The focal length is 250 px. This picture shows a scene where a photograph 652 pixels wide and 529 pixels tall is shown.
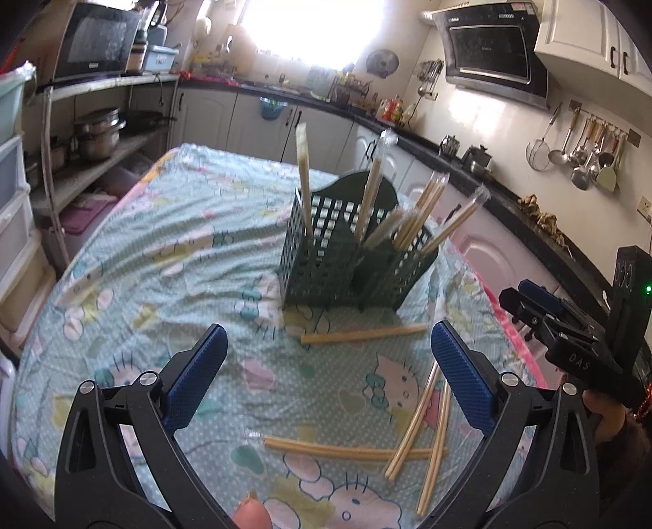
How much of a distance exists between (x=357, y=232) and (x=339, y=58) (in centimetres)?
225.9

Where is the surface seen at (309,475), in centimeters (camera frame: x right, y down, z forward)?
(-1.4, 18.1, 15.2)

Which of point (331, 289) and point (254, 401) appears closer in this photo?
point (254, 401)

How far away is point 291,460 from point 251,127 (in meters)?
1.729

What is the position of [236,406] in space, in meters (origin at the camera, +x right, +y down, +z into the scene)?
(-0.079, 0.130, 0.184)

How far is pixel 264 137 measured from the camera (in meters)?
1.525

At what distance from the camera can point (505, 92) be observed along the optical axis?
34.94 inches

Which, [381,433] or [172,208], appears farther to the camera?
[172,208]

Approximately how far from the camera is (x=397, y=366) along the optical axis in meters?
0.274

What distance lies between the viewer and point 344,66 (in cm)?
172.4

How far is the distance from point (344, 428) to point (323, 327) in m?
0.123

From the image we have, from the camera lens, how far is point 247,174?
1.808 feet

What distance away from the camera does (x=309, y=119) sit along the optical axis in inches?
59.36

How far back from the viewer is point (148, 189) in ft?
1.278

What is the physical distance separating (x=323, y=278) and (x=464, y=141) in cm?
156.4

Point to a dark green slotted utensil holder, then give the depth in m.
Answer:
[326,261], 0.264 m

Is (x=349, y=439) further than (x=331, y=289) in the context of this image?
No

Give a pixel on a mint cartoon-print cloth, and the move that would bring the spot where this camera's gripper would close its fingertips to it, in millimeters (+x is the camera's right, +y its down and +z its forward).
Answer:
(163, 244), offset (-223, -55, 165)

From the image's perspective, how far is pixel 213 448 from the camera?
0.146 metres
